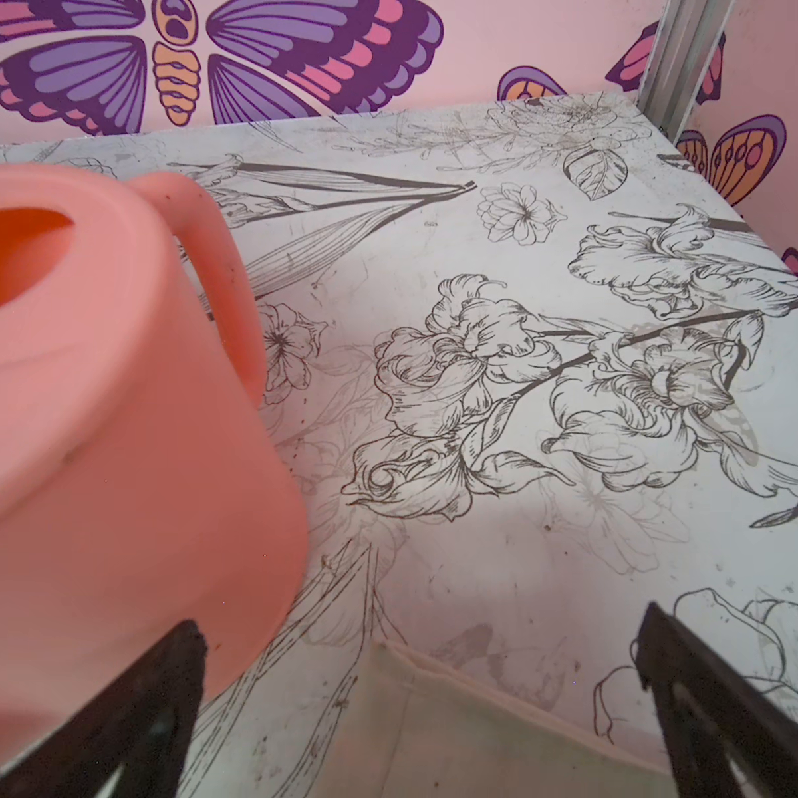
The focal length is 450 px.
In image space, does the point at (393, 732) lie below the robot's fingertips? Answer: yes
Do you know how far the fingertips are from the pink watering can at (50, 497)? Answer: 7.0 centimetres
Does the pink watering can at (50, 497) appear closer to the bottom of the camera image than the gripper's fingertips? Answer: no
